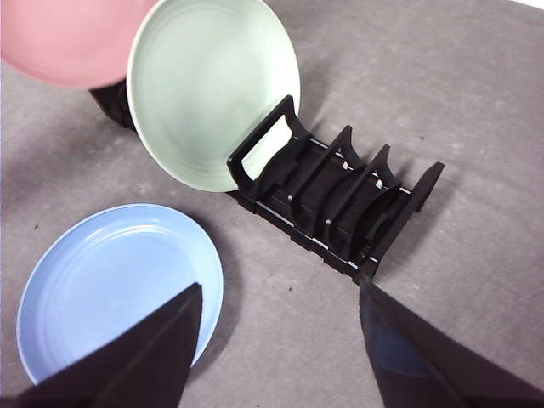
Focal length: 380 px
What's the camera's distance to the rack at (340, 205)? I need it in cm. Estimated at 34.0 centimeters.
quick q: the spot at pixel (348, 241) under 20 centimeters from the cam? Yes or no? no
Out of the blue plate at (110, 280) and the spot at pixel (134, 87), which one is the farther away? The blue plate at (110, 280) is more distant.
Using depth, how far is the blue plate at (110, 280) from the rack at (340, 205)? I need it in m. That's roughly 0.244 meters.
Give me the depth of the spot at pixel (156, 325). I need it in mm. 93 millimeters or so.
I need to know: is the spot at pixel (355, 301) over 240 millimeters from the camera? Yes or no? yes
